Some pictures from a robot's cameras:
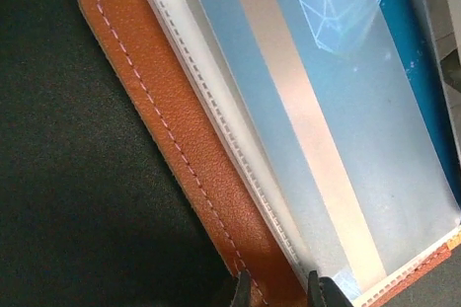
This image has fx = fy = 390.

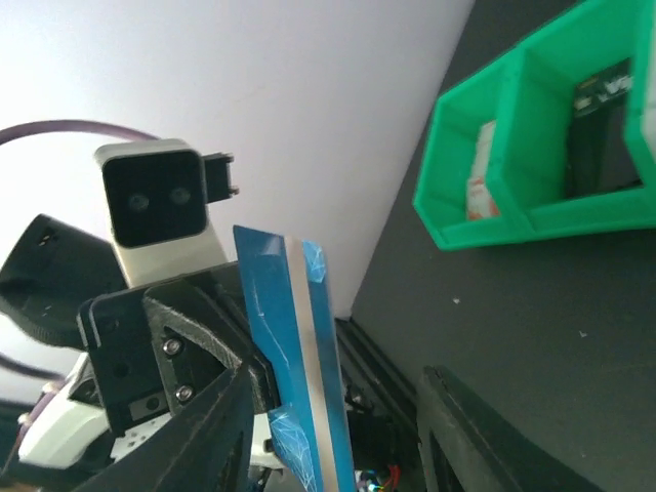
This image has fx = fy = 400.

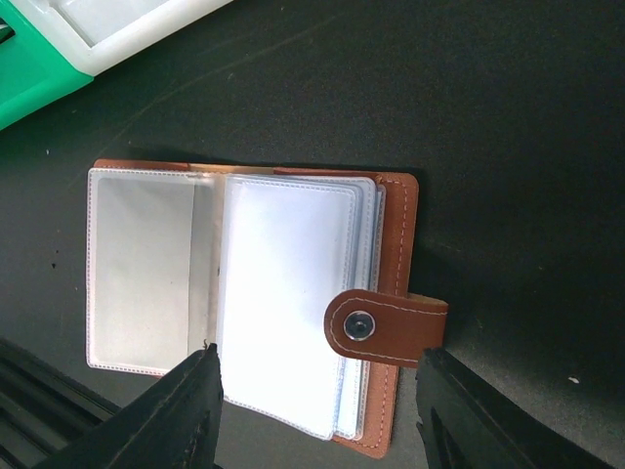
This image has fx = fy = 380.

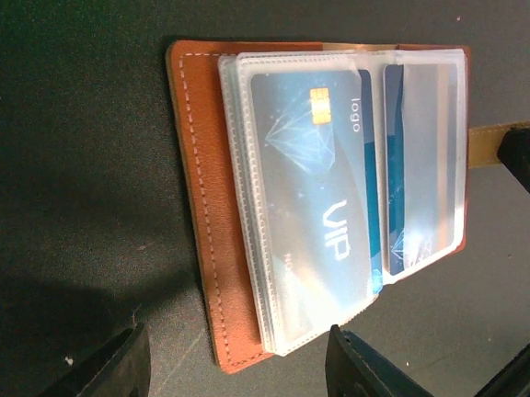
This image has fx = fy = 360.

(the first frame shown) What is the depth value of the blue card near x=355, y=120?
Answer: 10.0 cm.
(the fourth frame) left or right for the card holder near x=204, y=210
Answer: Left.
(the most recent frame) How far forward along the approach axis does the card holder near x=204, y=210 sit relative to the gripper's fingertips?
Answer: 2.5 cm.
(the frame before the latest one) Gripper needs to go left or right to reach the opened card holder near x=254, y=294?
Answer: Left.
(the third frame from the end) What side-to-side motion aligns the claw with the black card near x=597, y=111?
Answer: 23.5 cm to the right.
